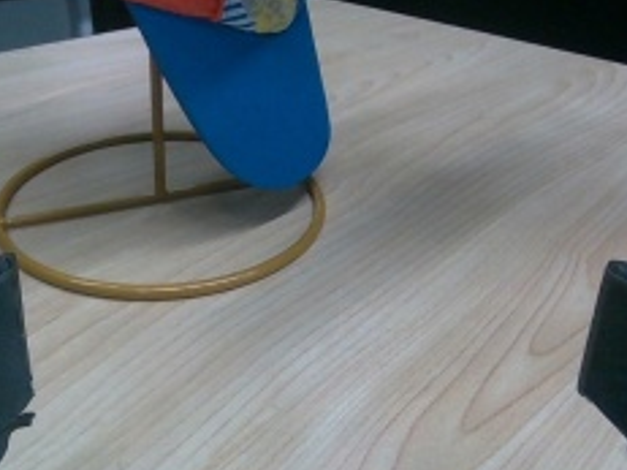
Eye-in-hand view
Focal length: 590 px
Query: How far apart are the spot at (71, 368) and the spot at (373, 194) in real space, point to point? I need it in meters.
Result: The actual distance between the spot at (71, 368) and the spot at (373, 194) is close to 0.180 meters.
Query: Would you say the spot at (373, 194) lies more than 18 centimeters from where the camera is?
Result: Yes
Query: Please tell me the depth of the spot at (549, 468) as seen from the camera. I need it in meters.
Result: The z-distance from the camera to the spot at (549, 468) is 0.176 meters.
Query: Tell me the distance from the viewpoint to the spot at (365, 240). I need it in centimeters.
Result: The z-distance from the camera to the spot at (365, 240) is 27.5 centimeters.
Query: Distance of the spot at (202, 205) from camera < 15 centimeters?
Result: No
